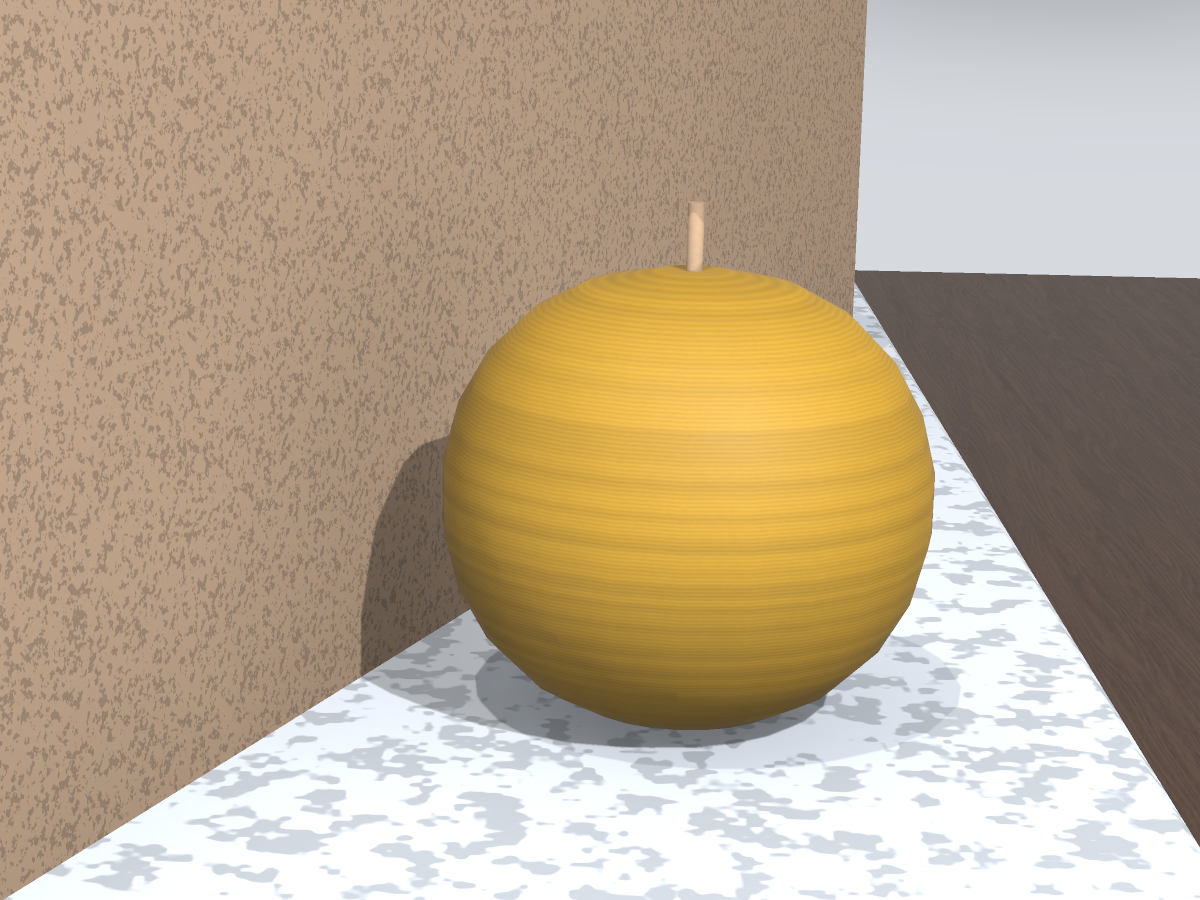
Query: distance from camera to the spot at (x=89, y=363)? Roughly is fine. Spell it out.
Result: thirteen inches
Query: What is the depth value of the spot at (x=986, y=404)? Roughly is fine. Spell it out.
Result: one hundred fifty-two inches
Query: How much distance separates the camera from the spot at (x=278, y=408)? Roughly is fine. Spell it out.
Result: fifteen inches
Query: Identify whichever of the spot at (x=21, y=180) and the spot at (x=191, y=756) lies farther from the camera.
Result: the spot at (x=191, y=756)
Query: What distance separates the spot at (x=230, y=603) from the camera? Roughly is fine. Spell it out.
Result: fourteen inches
Query: Looking at this photo, what's the depth of the spot at (x=143, y=185)? Roughly is fine. Spell it out.
Result: thirteen inches
